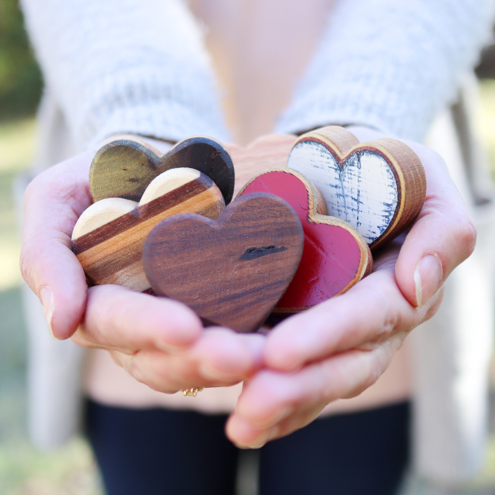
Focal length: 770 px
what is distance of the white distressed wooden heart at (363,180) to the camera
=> Looks like 30.8 centimetres.
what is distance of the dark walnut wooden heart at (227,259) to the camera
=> Looks like 28.7 centimetres.
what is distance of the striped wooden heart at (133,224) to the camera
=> Looks like 30.0 centimetres.
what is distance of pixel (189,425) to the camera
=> Looks like 40.0 centimetres.
